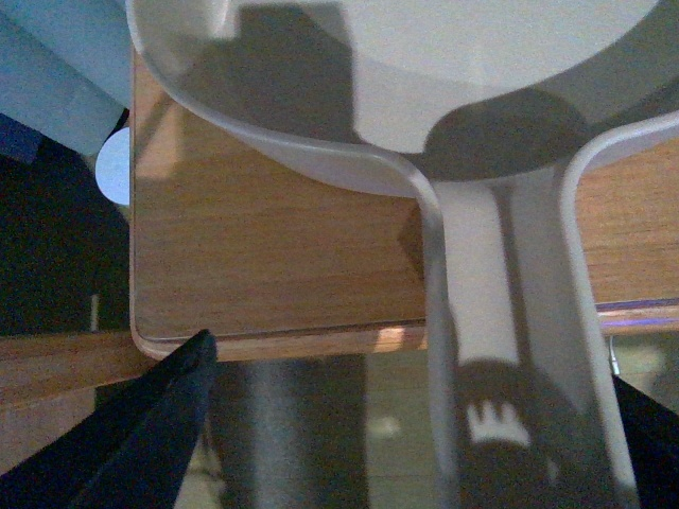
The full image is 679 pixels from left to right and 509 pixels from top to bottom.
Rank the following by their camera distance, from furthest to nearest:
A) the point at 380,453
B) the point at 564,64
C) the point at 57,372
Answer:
the point at 380,453 > the point at 57,372 > the point at 564,64

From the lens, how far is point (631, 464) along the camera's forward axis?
73mm

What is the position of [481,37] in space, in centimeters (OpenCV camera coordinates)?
(5.6, -8.7, 16.4)

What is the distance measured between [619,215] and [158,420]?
0.513ft

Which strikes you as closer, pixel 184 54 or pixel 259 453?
pixel 184 54

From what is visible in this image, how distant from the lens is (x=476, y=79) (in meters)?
0.163

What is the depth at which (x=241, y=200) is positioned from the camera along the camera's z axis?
18.1cm

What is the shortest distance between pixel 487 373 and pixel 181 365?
2.49 inches

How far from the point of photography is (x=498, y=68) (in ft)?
0.530

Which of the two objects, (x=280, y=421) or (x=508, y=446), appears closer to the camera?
(x=508, y=446)

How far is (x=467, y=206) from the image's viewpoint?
10.7 centimetres

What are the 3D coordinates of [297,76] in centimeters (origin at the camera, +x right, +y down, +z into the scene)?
(-1.7, -7.6, 17.6)

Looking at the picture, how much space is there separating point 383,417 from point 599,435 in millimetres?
594

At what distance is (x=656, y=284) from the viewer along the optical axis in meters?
0.143

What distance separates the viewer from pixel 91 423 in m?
0.070

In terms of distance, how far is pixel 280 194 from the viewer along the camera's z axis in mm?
178

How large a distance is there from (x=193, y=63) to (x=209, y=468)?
67.0cm

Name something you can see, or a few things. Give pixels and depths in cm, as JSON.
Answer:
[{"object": "dustpan", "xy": [424, 74], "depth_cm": 16.7}, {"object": "handle", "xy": [499, 318], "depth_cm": 9.3}]
